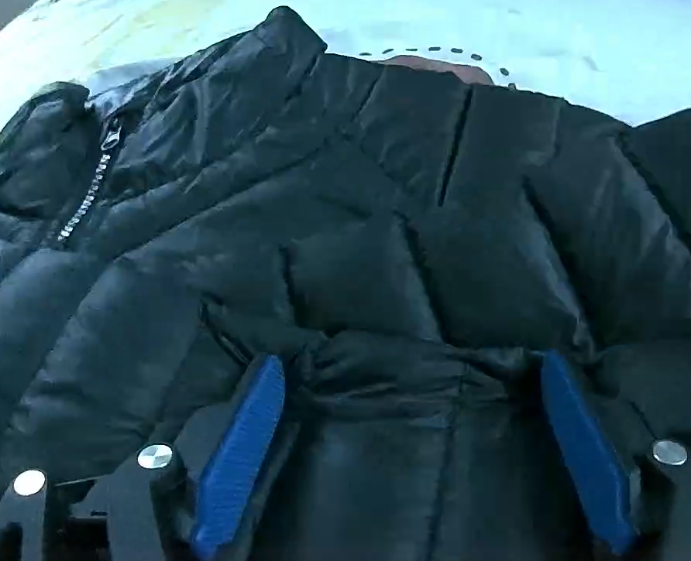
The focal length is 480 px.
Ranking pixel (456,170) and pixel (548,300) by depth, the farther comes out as pixel (456,170).
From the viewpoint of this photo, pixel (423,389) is 11 cm away.
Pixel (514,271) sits 11 cm from the camera.
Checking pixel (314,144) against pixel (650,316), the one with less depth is pixel (650,316).
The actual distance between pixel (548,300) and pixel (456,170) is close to 5 cm.
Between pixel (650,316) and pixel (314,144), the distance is 12 cm.
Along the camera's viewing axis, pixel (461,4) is 27 cm out.
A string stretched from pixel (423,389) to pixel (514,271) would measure 4 cm.
